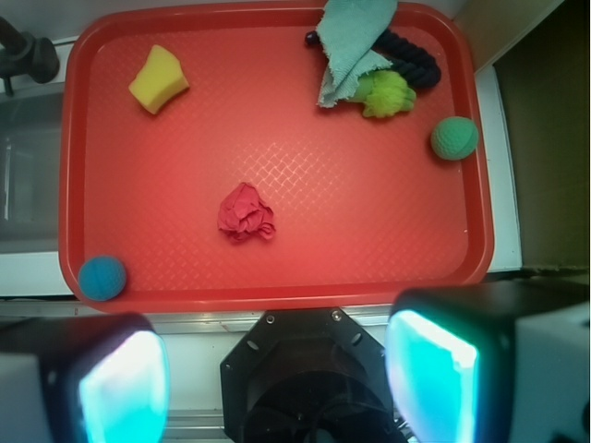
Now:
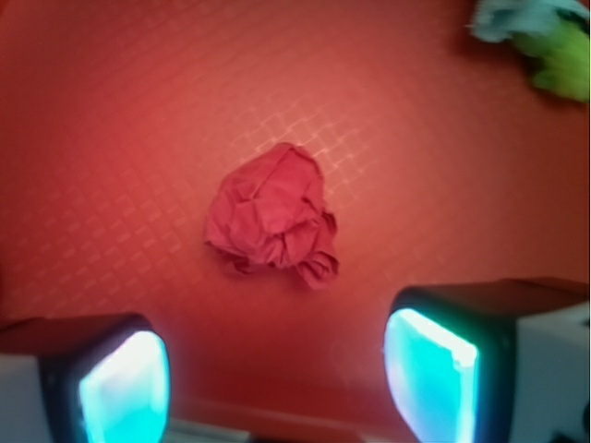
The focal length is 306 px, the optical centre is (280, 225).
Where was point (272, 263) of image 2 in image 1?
[245, 230]
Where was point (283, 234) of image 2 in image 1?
[246, 218]
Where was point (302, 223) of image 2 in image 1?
[252, 212]
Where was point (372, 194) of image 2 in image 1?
[290, 193]
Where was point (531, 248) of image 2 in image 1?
[380, 199]
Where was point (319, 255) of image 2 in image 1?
[265, 224]
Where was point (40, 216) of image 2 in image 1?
[143, 239]
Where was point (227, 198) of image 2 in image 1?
[223, 210]
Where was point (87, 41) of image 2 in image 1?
[144, 155]
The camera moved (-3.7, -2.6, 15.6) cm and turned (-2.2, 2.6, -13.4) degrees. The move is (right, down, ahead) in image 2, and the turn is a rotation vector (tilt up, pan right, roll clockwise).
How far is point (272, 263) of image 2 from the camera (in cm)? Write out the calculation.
In image 1: (245, 230)
Lens distortion: small
Corrected for the turn = (245, 230) rotated by (2.2, -2.6, 13.4) degrees = (232, 208)
Disparity in y = 208 - 263 = -55 px
Pixels from centre = 208 - 225 = -17 px
Depth = (focal length * move down - pixels from centre * move ahead) / disparity = (306 * (-2.6) - (-17) * 15.6) / (-55) = (-795.6 - (-265.2)) / (-55) = -530.4 / (-55) = 9.6 cm
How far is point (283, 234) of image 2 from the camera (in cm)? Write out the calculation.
In image 1: (246, 218)
Lens distortion: small
Corrected for the turn = (246, 218) rotated by (2.2, -2.6, 13.4) degrees = (236, 197)
Disparity in x = 236 - 283 = -47 px
Pixels from centre = 236 - 280 = -44 px
Depth = (focal length * move right - pixels from centre * move ahead) / disparity = (306 * (-3.7) - (-44) * 15.6) / (-47) = (-1132.2 - (-686.4)) / (-47) = -445.8 / (-47) = 9.5 cm
